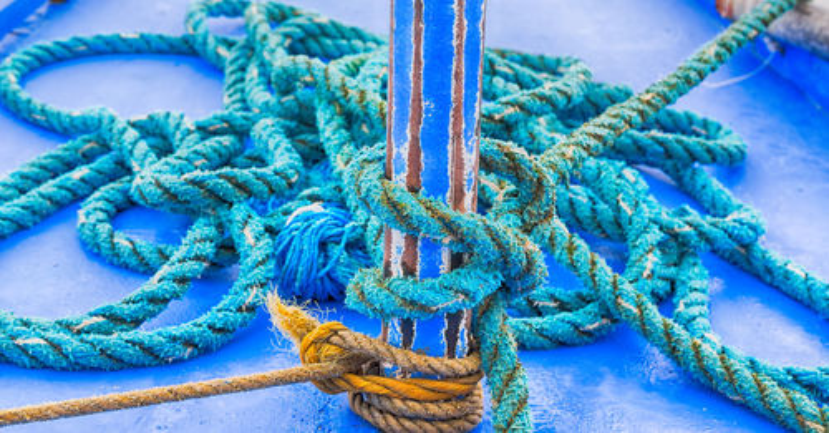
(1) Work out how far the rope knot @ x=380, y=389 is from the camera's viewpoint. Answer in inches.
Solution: About 57 inches.
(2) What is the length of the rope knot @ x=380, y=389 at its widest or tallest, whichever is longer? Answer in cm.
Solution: around 24 centimeters
